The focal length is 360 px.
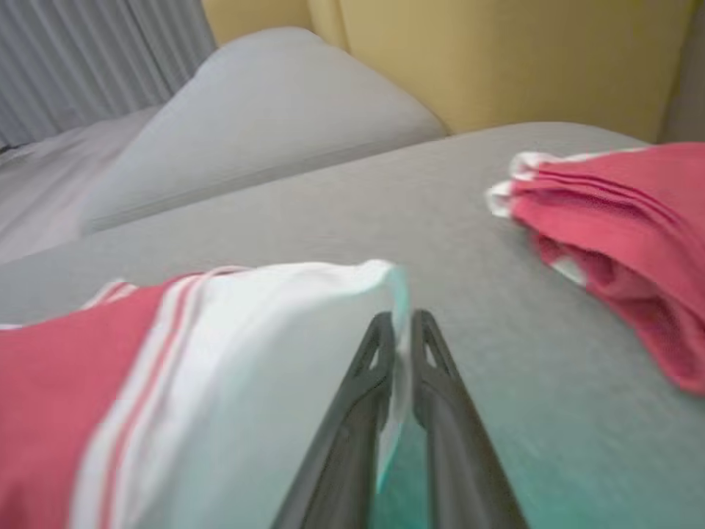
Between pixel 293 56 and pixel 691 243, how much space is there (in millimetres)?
1178

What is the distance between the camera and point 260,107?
669 millimetres

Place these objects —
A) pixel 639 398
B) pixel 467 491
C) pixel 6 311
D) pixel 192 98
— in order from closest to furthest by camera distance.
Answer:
pixel 467 491 < pixel 639 398 < pixel 6 311 < pixel 192 98

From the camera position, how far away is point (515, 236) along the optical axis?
0.663 ft

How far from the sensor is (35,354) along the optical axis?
174mm

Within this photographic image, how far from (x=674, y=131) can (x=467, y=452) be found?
0.692 metres

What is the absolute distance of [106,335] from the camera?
173 mm

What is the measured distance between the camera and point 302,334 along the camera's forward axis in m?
0.133

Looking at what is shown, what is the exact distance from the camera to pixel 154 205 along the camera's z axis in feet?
1.678

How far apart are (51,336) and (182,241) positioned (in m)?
0.115

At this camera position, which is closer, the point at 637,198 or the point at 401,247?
the point at 637,198

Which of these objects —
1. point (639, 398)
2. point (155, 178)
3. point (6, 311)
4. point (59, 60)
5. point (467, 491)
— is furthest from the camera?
point (59, 60)

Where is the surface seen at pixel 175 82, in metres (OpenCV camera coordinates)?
(-1.406, -1.455, 3.193)

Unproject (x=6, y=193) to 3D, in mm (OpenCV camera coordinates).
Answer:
(-1824, -372, 2111)

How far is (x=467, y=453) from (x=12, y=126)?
4275mm

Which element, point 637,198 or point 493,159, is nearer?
point 637,198

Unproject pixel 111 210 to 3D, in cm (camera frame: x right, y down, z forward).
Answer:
(-31.4, -6.9, 51.9)

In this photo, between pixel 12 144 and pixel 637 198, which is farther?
pixel 12 144

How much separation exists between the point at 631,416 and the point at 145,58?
148.52 inches

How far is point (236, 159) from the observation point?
528 mm

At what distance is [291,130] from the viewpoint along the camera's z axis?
55.0cm

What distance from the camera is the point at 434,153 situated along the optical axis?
32.0cm

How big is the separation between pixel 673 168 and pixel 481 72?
0.367 meters
